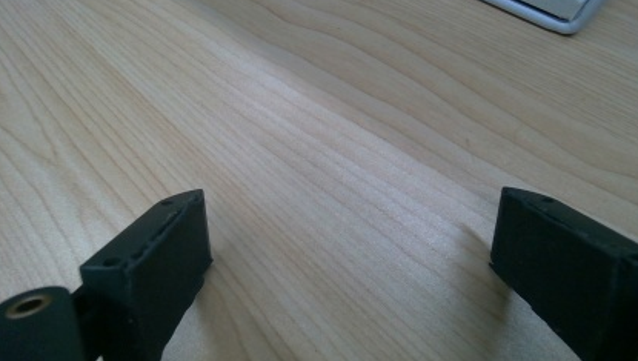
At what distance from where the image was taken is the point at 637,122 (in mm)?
122

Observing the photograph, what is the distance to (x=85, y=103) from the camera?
0.128 m

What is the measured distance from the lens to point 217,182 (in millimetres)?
111

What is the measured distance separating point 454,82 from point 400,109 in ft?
0.088

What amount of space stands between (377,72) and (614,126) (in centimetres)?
8.9

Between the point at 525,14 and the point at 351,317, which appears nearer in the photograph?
the point at 351,317

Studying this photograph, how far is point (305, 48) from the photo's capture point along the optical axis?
14.1 centimetres

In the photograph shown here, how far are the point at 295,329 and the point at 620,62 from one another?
0.164 m

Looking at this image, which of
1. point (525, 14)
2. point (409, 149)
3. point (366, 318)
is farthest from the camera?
point (525, 14)

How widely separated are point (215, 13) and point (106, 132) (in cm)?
7.4

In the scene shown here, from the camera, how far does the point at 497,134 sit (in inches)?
4.71

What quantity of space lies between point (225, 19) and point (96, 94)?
63 mm

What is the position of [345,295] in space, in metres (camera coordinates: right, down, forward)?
(0.007, 0.032, 0.094)

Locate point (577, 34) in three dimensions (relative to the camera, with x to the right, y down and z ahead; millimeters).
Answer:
(113, -64, 144)

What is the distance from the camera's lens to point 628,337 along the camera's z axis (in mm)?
54

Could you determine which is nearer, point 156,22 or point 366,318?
point 366,318

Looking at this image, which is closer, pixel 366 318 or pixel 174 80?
pixel 366 318

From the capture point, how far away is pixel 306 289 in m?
0.095

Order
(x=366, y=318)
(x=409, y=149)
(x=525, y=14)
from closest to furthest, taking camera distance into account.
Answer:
1. (x=366, y=318)
2. (x=409, y=149)
3. (x=525, y=14)

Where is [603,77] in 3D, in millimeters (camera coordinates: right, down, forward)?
(114, -41, 132)

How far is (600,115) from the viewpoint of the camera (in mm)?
123

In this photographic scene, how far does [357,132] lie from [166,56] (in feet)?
0.288

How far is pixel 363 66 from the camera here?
13.6 centimetres
